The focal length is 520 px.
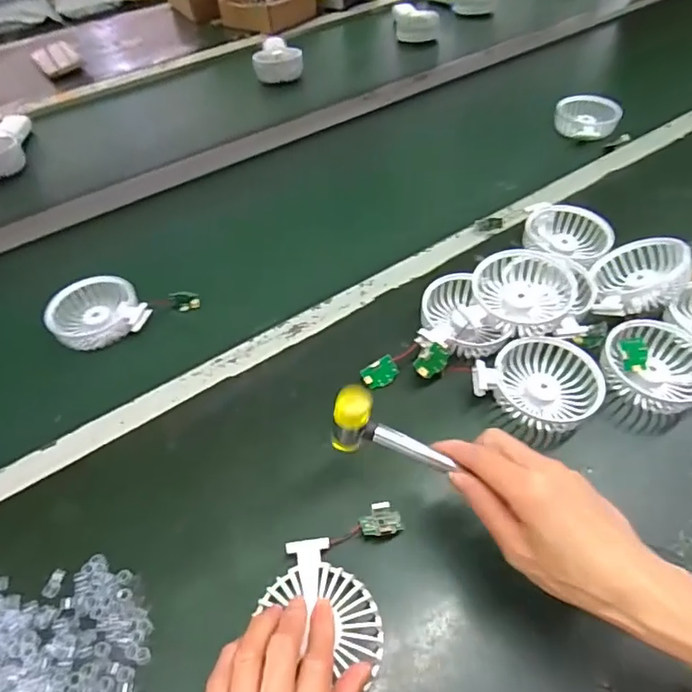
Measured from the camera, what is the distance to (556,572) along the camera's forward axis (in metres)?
0.29

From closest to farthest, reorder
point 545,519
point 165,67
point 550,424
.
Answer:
point 545,519
point 550,424
point 165,67

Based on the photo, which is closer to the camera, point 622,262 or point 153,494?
point 153,494

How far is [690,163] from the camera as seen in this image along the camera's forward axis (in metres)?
0.69

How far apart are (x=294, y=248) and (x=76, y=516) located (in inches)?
24.38

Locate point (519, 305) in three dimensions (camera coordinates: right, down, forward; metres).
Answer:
(0.164, -0.038, 0.488)

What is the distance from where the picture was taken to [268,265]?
2.993 ft

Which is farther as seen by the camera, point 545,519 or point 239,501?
point 239,501

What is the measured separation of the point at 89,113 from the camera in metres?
0.94

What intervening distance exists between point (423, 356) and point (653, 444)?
21.4 centimetres

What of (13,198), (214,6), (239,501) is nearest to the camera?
(239,501)

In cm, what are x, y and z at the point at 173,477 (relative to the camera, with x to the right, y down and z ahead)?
(-14.0, 10.7, 41.8)

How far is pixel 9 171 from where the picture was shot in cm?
80.2

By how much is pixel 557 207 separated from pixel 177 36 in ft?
3.75

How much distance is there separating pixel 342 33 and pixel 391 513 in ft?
3.79

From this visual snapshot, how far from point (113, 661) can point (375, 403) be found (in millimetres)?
277

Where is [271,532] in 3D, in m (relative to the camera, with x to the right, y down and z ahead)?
(-0.057, 0.142, 0.393)

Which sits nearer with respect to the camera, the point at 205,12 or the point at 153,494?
the point at 153,494

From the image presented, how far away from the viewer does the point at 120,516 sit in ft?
1.33

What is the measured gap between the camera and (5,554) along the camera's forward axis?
1.280 ft

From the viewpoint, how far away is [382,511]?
15.54 inches

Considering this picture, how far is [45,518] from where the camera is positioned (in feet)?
1.34

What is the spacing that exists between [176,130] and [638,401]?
3.209ft
